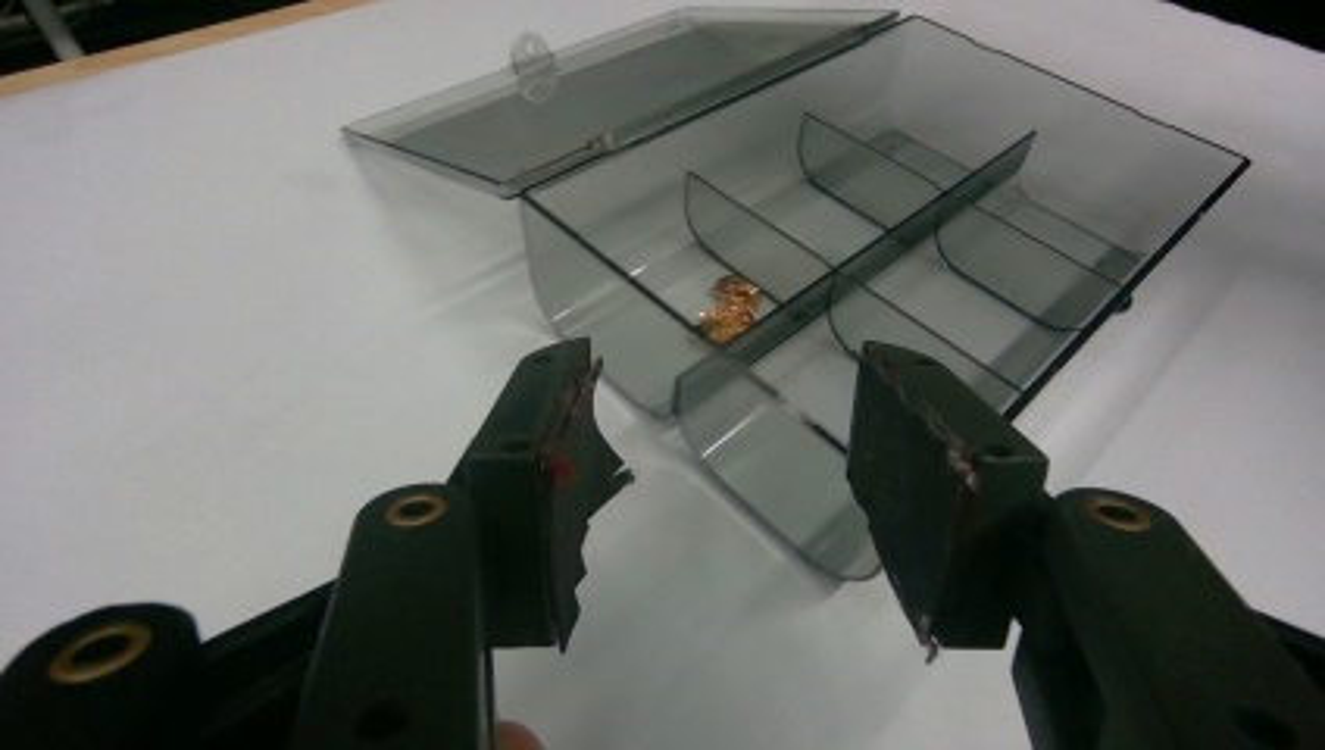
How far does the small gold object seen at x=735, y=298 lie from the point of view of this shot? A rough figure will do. 212 millimetres.
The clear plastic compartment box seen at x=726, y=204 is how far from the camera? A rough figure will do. 211 millimetres.
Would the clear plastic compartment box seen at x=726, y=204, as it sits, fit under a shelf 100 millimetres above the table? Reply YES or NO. YES.
